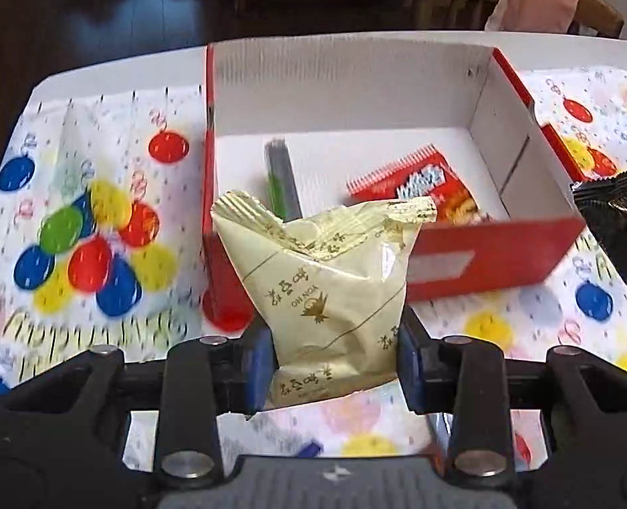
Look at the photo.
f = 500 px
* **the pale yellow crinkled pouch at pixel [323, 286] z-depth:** 132 mm
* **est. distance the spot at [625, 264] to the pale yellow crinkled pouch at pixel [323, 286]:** 134 mm
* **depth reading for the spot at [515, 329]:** 381 mm
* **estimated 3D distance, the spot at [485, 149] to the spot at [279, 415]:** 334 mm
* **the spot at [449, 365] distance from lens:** 107 mm
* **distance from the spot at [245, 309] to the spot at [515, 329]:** 214 mm
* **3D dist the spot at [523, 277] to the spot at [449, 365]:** 317 mm
